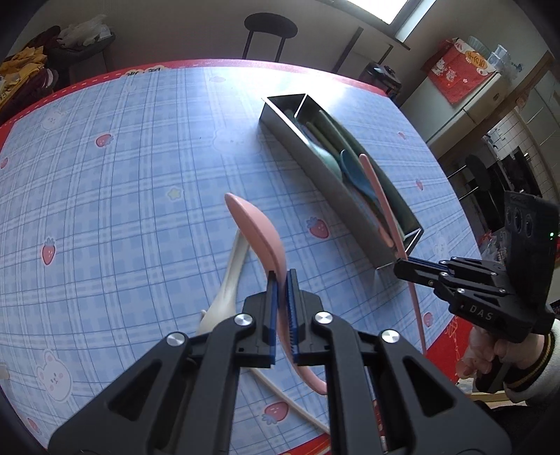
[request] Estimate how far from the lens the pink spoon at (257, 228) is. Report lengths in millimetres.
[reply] around 110 millimetres
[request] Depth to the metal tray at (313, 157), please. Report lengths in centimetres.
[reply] around 25.2 centimetres
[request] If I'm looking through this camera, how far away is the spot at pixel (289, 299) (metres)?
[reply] around 0.096 metres
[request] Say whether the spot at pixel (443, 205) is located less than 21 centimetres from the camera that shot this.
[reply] no
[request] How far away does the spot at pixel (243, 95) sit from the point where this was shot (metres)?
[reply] around 0.317 metres
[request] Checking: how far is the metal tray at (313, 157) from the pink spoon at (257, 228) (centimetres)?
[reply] around 17.3 centimetres
